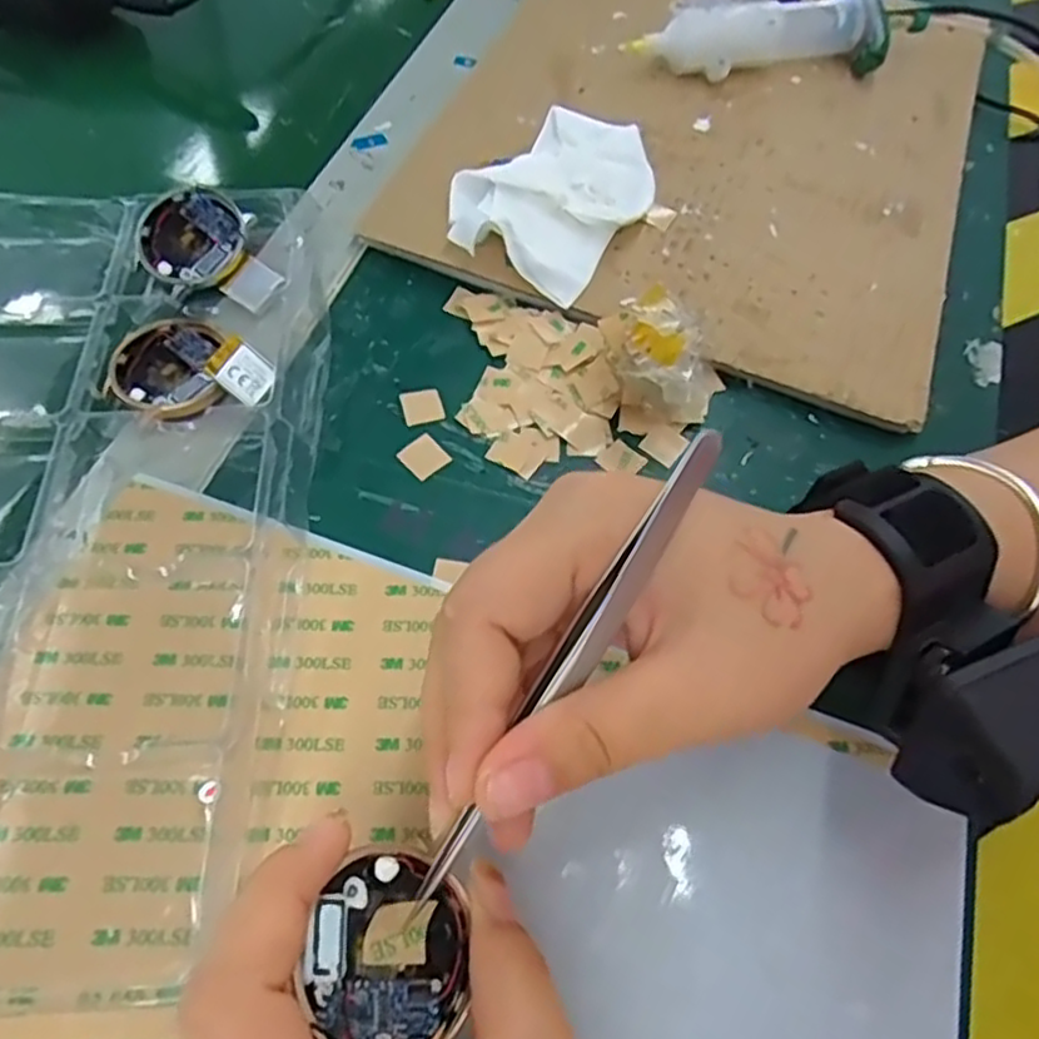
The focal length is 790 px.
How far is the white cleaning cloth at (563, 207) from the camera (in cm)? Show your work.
Edge pixels: (636, 125), (517, 271)
True size ≈ 8.5 cm
Size in pixels = √((636 − 517)² + (271 − 125)²) = 188 px
Distance = focal length × true size / size in pixels = 790 × 8.5 / 188 = 35.7 cm
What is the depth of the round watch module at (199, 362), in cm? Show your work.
Edge pixels: (118, 345), (266, 402)
True size ≈ 5.9 cm
Size in pixels = √((266 − 118)² + (402 − 345)²) = 159 px
Distance = focal length × true size / size in pixels = 790 × 5.9 / 159 = 29.3 cm
